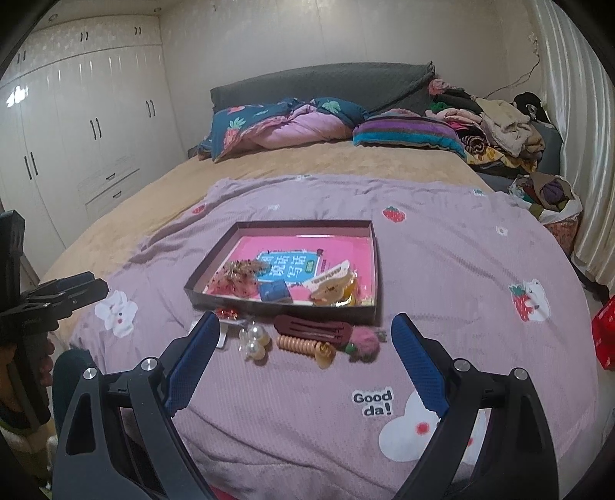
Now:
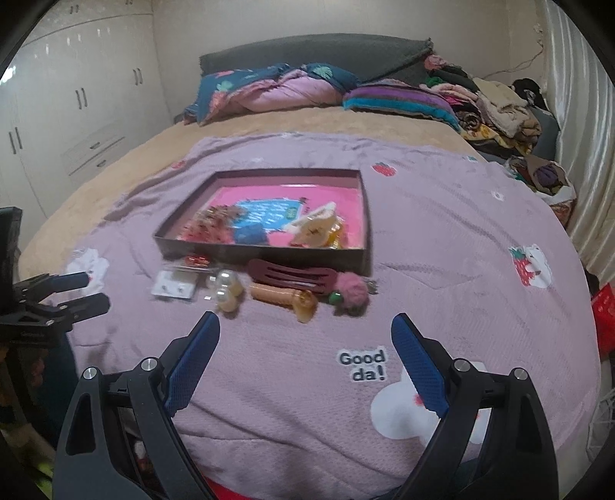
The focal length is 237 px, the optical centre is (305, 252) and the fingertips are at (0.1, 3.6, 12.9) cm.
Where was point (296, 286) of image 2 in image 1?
[316, 337]
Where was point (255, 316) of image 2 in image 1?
[282, 363]
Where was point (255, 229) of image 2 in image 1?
[278, 285]
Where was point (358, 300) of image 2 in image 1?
[369, 350]
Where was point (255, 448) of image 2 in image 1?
[283, 471]
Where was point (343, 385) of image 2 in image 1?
[357, 419]
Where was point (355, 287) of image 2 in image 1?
[367, 340]
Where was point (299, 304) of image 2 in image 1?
[319, 354]
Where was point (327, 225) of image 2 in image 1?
[342, 283]
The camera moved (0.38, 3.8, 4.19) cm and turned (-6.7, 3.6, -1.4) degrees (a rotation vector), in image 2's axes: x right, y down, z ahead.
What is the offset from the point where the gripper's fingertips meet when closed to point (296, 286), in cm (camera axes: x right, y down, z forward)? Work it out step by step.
Same point in image 1: (316, 337)
Lens distortion: too large to triangulate
Depth by eye ≈ 26.4 cm
Right of the camera = (x - centre x) · depth / focal length = (296 - 305) · 26.4 / 237 = -1.0 cm
Down from the camera = (y - centre y) · depth / focal length = (286 - 252) · 26.4 / 237 = 3.8 cm
From the fingertips = (right, down, depth) - fingertips = (-1.0, 3.8, 26.4) - (0.1, 3.6, 12.9) = (-1.1, 0.2, 13.5) cm
Between the fingers? no
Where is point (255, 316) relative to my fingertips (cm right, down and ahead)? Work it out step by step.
Same point in image 1: (282, 363)
Lens distortion: too large to triangulate
Depth by eye ≈ 24.9 cm
Right of the camera ≈ -5.5 cm
Down from the camera ≈ 7.0 cm
From the fingertips = (right, down, depth) - fingertips = (-5.5, 7.0, 24.9) - (0.1, 3.6, 12.9) = (-5.6, 3.4, 12.0) cm
Between the fingers? no
